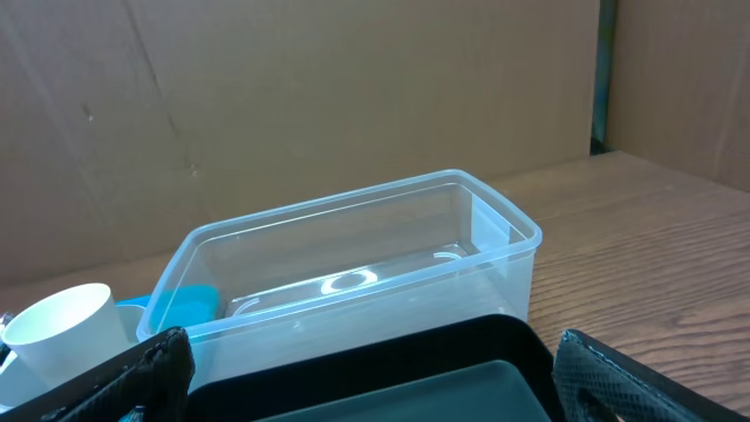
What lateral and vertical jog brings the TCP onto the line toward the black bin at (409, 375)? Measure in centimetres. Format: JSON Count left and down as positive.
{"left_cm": -2.9, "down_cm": 17.6}
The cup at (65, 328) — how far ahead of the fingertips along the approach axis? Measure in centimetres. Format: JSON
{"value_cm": 15.6}
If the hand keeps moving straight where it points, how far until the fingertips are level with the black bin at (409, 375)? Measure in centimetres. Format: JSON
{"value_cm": 14.9}
